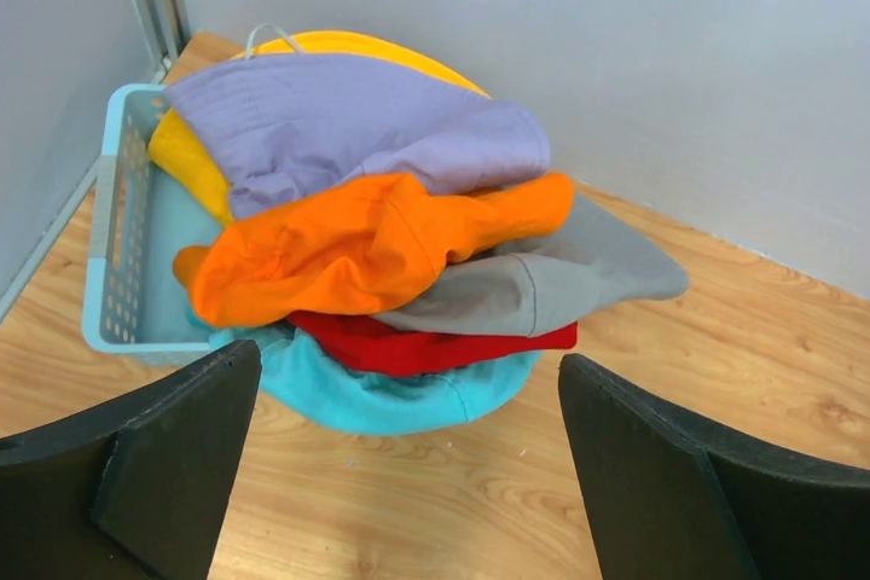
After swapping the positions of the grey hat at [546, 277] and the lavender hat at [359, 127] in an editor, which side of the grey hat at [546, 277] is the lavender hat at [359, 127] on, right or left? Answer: right
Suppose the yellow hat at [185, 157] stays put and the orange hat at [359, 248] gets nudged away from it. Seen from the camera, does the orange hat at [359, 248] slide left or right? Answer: right
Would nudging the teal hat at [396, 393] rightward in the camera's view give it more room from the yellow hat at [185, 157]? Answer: yes
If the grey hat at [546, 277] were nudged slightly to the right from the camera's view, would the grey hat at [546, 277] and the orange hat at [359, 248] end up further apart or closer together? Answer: further apart
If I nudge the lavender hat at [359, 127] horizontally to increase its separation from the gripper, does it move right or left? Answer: left
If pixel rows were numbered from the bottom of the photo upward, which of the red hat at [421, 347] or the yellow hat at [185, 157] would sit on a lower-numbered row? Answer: the red hat
